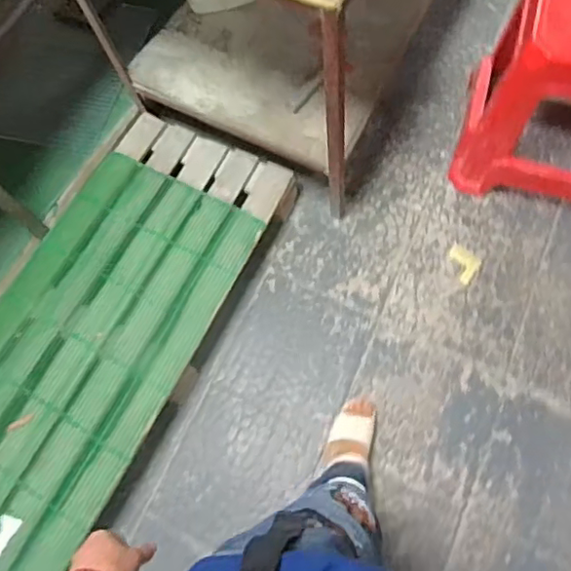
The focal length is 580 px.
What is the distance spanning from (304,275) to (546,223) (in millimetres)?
616

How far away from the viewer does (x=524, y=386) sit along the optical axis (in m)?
1.372

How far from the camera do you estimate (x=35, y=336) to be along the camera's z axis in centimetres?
135.0

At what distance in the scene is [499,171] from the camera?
1.417 m

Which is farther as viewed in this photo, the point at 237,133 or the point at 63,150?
the point at 63,150

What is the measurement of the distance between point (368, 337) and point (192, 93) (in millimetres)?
743

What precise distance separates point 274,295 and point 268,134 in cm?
40.3

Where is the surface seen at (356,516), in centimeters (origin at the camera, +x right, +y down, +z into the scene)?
(8.5, 27.6, 79.5)

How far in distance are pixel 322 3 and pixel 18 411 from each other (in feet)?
3.507

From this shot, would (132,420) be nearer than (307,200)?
Yes

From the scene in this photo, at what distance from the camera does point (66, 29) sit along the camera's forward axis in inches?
68.34

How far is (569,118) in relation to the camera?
1498mm

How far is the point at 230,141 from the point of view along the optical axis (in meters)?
1.499

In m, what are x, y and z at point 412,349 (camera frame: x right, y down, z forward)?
(0.294, 0.132, 1.422)

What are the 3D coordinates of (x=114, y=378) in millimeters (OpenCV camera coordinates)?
(-378, 189, 1318)

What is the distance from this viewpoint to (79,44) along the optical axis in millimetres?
1785

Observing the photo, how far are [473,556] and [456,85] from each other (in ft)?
3.836

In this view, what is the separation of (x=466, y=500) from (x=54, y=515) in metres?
0.846

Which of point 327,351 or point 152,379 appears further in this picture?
point 327,351

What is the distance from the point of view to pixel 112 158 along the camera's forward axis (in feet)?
4.928

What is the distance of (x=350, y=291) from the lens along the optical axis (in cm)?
148.0
